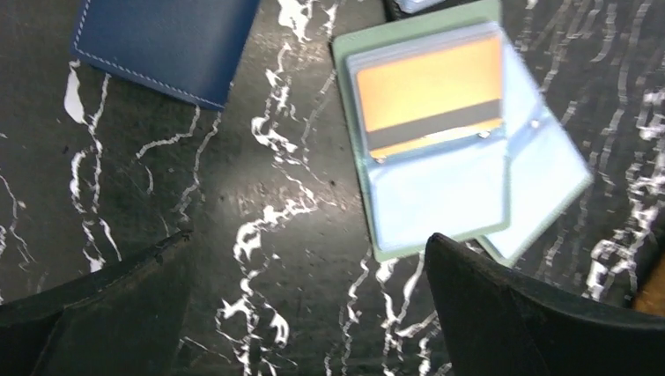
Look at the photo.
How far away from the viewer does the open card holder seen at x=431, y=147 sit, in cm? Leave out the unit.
24.8
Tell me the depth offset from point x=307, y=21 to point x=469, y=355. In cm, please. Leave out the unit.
-11.1
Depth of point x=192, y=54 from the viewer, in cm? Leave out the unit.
18.3
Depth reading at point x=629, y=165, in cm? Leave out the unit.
33.3
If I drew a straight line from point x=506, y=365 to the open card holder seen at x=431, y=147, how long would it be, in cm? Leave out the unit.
17.5
